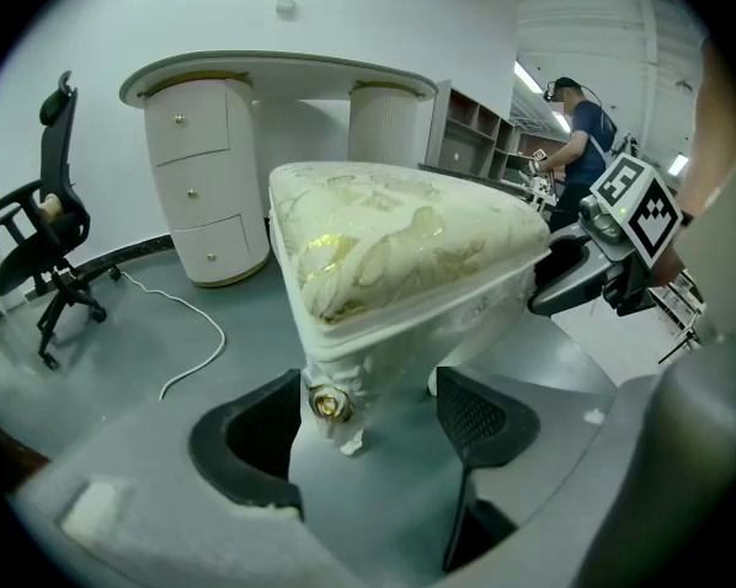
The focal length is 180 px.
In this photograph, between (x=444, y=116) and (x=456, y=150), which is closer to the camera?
(x=444, y=116)

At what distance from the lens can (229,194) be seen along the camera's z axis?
20.42 inches

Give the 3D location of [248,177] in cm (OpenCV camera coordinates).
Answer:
(-46.7, -44.7, 56.7)

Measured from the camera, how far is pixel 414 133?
3.558ft

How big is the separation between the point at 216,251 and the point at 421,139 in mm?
1536

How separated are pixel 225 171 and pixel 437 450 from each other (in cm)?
100.9

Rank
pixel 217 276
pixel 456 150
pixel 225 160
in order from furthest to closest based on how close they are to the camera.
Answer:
pixel 456 150 → pixel 217 276 → pixel 225 160

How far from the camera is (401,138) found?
1.079 m

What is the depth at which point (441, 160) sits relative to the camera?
121.6cm

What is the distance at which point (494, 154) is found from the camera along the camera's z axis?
1365mm

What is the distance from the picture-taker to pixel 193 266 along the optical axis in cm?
57.3

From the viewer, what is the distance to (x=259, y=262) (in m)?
0.743

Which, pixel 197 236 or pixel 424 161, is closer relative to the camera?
pixel 197 236

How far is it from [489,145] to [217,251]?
220.5 centimetres

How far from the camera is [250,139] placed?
49.4 centimetres

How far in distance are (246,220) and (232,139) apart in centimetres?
30.7

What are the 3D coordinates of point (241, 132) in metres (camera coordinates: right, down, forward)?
(-0.446, -0.565, 0.441)
